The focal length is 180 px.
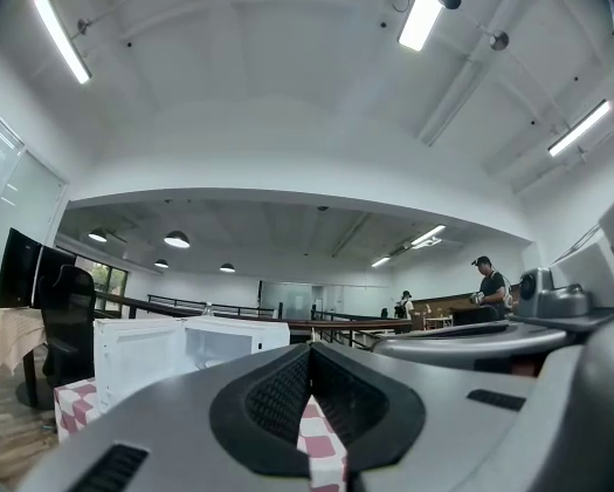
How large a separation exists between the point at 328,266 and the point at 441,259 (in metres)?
3.480

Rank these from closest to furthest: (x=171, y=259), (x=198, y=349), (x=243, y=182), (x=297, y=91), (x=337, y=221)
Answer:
(x=198, y=349), (x=243, y=182), (x=297, y=91), (x=337, y=221), (x=171, y=259)

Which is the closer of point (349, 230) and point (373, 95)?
point (373, 95)

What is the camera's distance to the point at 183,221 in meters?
4.115

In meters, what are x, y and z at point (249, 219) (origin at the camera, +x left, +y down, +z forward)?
(1.416, -0.659, 4.242)

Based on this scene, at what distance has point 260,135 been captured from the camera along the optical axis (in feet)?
6.288

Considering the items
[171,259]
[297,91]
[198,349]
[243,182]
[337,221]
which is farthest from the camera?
[171,259]

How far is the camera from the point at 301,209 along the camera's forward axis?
152.70 inches

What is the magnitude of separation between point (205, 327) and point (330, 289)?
4.967 meters

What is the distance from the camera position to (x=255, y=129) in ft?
6.395

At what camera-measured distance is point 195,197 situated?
67.54 inches

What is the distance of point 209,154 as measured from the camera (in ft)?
5.825

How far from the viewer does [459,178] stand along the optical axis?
212.1 centimetres

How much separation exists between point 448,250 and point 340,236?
3244mm

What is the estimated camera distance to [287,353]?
0.093 metres

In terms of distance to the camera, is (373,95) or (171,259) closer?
(373,95)

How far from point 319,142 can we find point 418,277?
5166 millimetres

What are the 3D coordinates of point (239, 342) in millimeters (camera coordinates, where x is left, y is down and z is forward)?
(347, 492, 797)

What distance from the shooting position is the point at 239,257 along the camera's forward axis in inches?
204.54

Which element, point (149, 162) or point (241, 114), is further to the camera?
point (241, 114)

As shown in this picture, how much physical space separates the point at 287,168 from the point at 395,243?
4.465 metres

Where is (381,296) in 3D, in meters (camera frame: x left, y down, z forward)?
(-2.438, 1.641, 5.361)

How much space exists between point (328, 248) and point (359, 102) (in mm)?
3941
